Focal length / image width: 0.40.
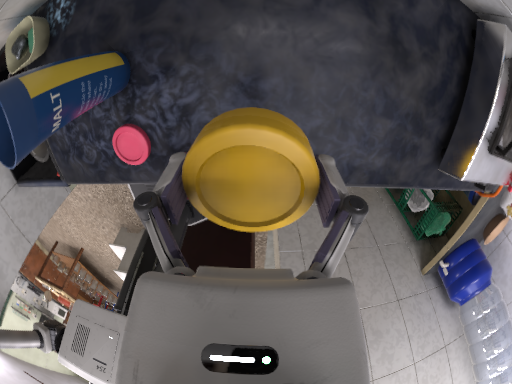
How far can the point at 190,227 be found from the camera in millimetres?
1485

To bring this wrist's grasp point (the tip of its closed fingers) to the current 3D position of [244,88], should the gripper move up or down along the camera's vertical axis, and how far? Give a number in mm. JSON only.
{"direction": "up", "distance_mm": 122}

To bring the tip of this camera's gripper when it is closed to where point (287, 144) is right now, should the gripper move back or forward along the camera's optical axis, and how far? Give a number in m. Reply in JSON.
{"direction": "back", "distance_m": 0.039}

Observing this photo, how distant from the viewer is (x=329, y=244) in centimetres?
7.9

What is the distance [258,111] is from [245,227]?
7.8cm

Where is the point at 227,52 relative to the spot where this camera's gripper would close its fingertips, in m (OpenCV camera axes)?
(-0.033, -0.161, 0.075)

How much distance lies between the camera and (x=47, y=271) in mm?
2311

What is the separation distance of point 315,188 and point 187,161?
0.074 m

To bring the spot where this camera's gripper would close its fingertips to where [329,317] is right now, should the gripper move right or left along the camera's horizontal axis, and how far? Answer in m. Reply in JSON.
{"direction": "right", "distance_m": 0.023}

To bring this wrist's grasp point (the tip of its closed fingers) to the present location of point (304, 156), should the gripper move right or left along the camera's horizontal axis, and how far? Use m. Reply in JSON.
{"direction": "right", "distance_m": 0.028}

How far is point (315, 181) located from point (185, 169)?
7.4 centimetres

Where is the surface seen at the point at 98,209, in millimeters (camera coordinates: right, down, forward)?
(-1533, 170, 1552)

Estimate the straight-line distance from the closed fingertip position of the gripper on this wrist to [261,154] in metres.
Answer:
0.033

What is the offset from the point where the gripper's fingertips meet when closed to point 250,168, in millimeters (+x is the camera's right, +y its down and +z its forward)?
(0, 2, -26)

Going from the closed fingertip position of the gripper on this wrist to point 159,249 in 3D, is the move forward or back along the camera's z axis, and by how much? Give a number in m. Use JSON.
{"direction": "back", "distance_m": 0.053}

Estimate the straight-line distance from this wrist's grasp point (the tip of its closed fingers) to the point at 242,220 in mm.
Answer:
35

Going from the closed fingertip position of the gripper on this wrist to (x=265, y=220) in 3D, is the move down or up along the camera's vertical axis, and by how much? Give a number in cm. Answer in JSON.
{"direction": "down", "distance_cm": 3.4}

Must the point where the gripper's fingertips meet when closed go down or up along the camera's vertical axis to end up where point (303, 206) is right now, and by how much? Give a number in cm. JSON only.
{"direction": "down", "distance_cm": 2.4}

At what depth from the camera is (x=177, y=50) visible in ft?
0.671

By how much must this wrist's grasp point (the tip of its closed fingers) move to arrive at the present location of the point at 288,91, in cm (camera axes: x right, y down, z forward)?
(4.6, -11.9, 10.9)
